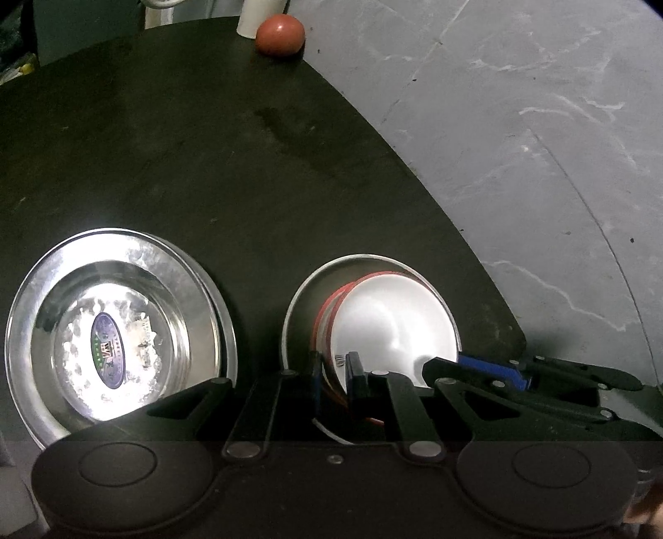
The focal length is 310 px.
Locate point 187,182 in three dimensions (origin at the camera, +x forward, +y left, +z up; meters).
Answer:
(0.237, 0.133, 0.088)

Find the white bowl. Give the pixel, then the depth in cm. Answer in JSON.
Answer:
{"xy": [394, 319], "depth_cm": 19.3}

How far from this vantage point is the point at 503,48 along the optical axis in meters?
0.20

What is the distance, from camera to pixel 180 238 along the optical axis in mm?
219

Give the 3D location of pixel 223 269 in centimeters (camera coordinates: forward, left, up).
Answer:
(22.3, 8.7, 1.0)

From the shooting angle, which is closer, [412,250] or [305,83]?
[412,250]

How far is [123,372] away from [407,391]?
17.9 cm

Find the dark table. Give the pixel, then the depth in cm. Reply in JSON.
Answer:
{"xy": [207, 145], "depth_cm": 25.8}

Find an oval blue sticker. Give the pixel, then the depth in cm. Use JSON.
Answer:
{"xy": [107, 350], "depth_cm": 16.0}

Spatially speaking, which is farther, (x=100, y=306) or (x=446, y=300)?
(x=446, y=300)

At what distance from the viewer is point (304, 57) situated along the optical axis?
0.38m

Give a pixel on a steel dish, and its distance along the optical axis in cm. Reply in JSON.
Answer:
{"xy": [119, 327], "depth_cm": 16.8}

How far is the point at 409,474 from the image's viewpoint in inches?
2.00

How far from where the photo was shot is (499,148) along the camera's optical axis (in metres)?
0.26

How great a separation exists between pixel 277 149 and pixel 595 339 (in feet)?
1.32

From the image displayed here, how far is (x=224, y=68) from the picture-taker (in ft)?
1.02

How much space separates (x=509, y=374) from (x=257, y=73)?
0.43m

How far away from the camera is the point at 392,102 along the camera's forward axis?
324 millimetres

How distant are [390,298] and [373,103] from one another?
283 mm

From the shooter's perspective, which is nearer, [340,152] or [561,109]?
[561,109]

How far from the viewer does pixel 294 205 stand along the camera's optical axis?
26.9 cm
